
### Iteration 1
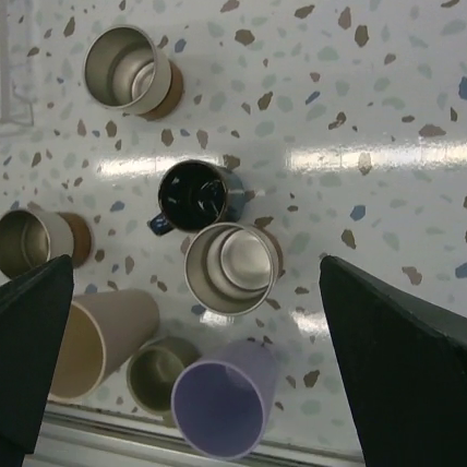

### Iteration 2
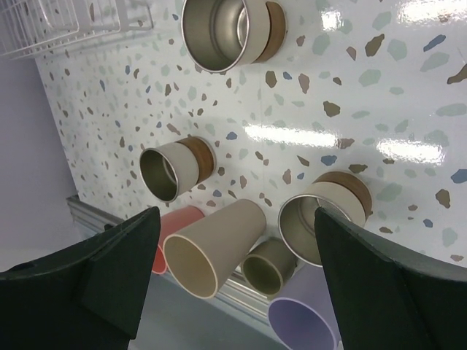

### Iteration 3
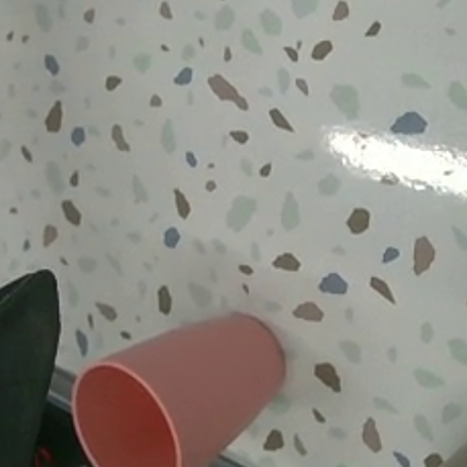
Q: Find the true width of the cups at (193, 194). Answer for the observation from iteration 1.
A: 2.4 in
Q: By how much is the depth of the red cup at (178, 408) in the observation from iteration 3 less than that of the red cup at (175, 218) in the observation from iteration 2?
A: 2.4 in
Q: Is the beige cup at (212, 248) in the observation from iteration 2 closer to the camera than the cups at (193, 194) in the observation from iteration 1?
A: yes
